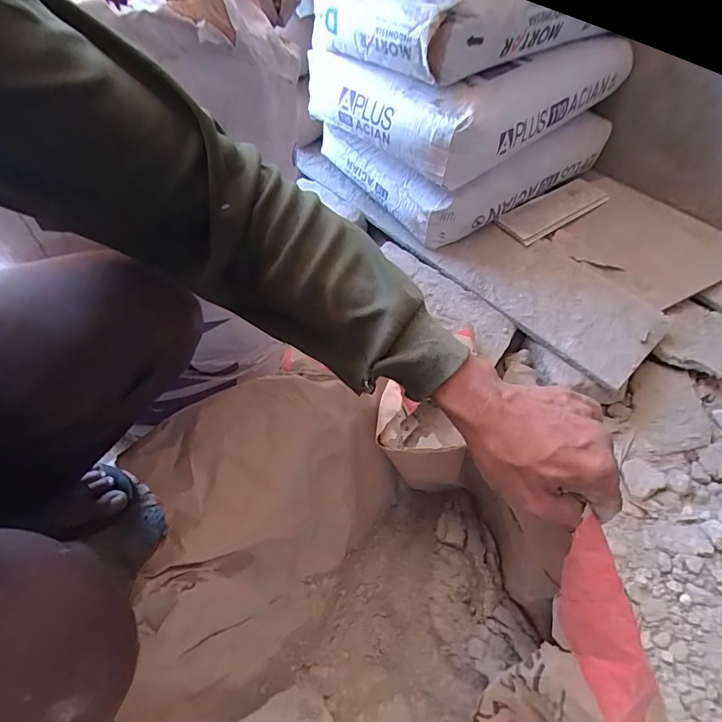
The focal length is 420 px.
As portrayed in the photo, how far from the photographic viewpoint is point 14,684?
0.679ft

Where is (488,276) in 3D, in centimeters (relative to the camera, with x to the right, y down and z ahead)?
(24.1, -16.1, 79.2)

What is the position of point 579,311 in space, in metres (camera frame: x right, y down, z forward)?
(0.381, -0.087, 0.728)

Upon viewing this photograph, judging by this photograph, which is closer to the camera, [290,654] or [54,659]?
[54,659]

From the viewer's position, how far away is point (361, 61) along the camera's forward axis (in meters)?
0.709

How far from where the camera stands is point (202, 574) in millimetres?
451

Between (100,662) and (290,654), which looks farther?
(290,654)

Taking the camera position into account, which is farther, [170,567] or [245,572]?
[245,572]

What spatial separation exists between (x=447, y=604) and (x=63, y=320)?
491 mm

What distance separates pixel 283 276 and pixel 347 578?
462 mm

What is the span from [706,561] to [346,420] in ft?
1.829

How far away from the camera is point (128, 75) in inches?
8.84

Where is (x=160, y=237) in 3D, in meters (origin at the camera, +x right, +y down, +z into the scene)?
(-0.128, -0.079, 0.266)

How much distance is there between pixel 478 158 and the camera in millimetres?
653

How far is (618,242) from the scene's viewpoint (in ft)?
2.848

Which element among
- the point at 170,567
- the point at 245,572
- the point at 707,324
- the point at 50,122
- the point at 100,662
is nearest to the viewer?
the point at 50,122

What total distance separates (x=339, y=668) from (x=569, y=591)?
0.360m

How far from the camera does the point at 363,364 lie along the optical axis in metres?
0.291

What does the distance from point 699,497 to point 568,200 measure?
24.27 inches

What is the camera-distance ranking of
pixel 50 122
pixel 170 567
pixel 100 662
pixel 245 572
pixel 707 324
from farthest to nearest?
pixel 707 324, pixel 245 572, pixel 170 567, pixel 100 662, pixel 50 122

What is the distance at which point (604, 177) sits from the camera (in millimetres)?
1029

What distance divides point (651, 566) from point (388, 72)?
2.819 feet

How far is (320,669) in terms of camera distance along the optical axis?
0.519 m
